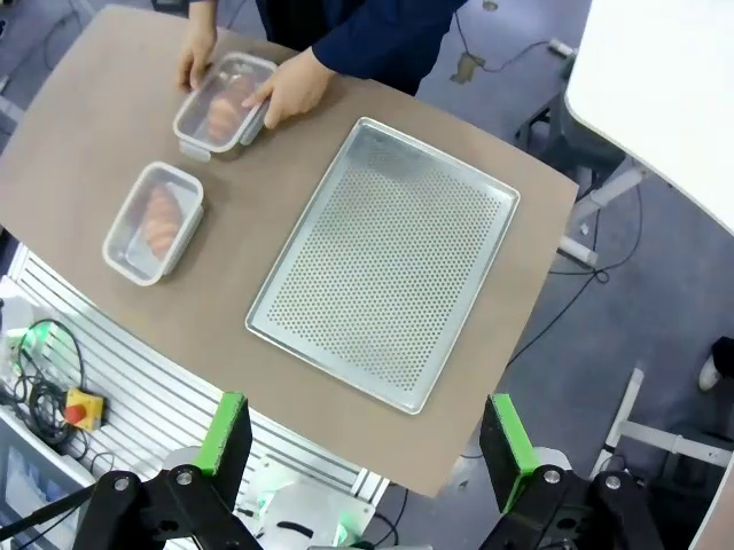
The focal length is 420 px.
Depth comparison between the spot at pixel (246, 324) and the spot at pixel (67, 21): which is farther? Answer: the spot at pixel (67, 21)
What's the depth to the spot at pixel (52, 441)? Answer: around 706 mm
How far is the spot at pixel (52, 441) located from the spot at pixel (426, 526)? Answer: around 1349 mm
i need the depth for the spot at pixel (243, 108) Answer: around 659 mm
